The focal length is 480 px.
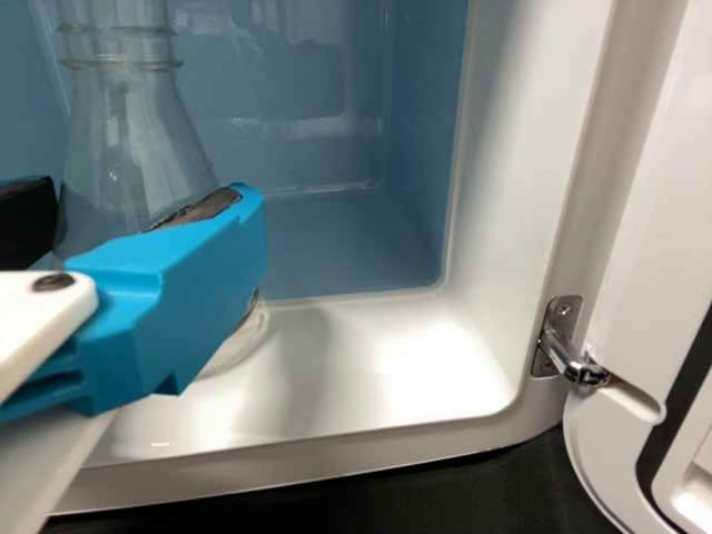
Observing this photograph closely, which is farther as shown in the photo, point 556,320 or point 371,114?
point 371,114

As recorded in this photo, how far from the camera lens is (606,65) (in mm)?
119

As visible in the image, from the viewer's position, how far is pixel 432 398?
18.7 cm

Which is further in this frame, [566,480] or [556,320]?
[566,480]

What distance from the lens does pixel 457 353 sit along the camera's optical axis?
0.206 meters

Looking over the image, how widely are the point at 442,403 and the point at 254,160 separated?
0.214 m

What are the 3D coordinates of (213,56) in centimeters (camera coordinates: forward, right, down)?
(28.8, -8.2, -12.5)

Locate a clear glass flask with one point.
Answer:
(131, 121)

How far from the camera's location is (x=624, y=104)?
0.123 metres

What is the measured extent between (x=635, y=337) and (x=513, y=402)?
0.054 m

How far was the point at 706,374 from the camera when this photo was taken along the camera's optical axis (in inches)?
4.86

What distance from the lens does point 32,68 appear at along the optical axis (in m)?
0.262

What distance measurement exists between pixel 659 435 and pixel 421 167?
162 millimetres

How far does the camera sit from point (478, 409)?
0.181m

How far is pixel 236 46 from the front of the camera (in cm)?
28.5

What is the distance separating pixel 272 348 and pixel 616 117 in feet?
0.510

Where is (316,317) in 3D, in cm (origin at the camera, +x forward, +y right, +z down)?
(23.2, -1.7, 2.4)

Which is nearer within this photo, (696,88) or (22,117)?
(696,88)
